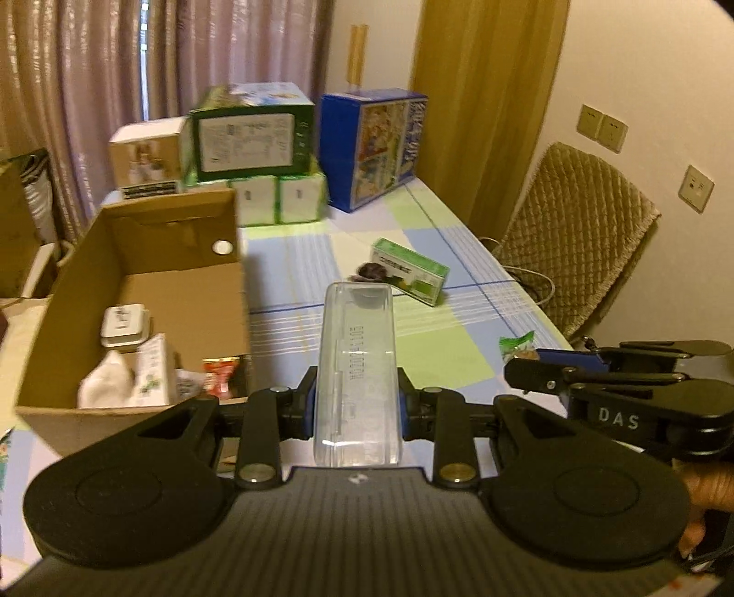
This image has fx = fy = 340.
Input: So how far is the quilted chair near <583, 239> from the candy near <519, 347>, in centimeters? Use a full sentence.
Output: Measured in 3D, the distance from the quilted chair near <583, 239> to the candy near <519, 347> is 80.9 cm.
Input: So how far is the open cardboard box near <152, 294> from pixel <120, 429>, in centimeters? Use a full sentence.
Output: Measured in 3D, the distance from the open cardboard box near <152, 294> to pixel <120, 429> is 30.2 cm.
Input: So how far is the white container near <124, 324> from the blue milk box near <372, 143>, in centimeters? Use a full sentence.
Output: Measured in 3D, the distance from the white container near <124, 324> to the blue milk box near <372, 143> is 53.1 cm.
Input: So how far is pixel <466, 304> from the red wrapper near <223, 372>, in centimeters? Use a full sentence.
Output: Measured in 3D, the distance from pixel <466, 304> to the red wrapper near <223, 372> is 36.6 cm.
Input: So how far is pixel <270, 88> from pixel <440, 196>, in centimeters? Use a full sentence.
Output: Measured in 3D, the distance from pixel <270, 88> to pixel <440, 196> is 60.0 cm.
Input: So how far is pixel <116, 345> from pixel <225, 372>, in centimeters? Use a full sentence.
Output: Measured in 3D, the distance from pixel <116, 345> to pixel <225, 372> is 15.5 cm.
